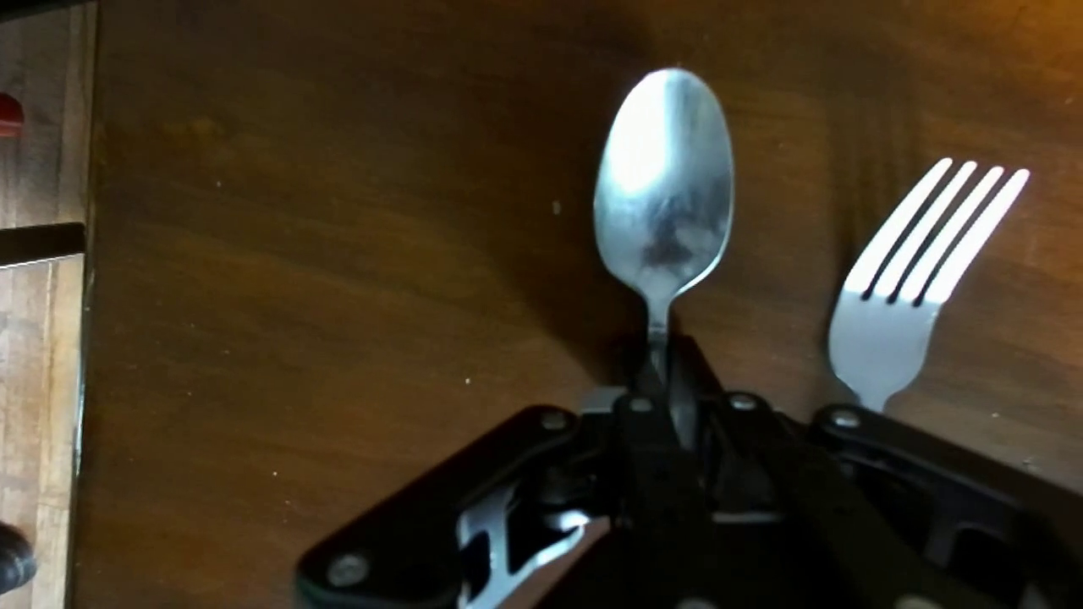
Length of the four-tined silver fork (longest side) (centimetres)? No need to be exact. Answer in a sentence.
Answer: I make the four-tined silver fork about 7 cm.
Planning a pinch grasp: is the four-tined silver fork narrower than the 4 cm finger gap?
Answer: yes
Could you estimate how far the silver spoon is from the camera (centimetres)? No need to be exact. Tell me briefly.
Answer: About 15 cm.
Q: distance between the four-tined silver fork at x=893, y=314 and the silver spoon at x=663, y=178 (centimetres)? No need to be exact. Tell me briefly.
Answer: Approximately 7 cm.
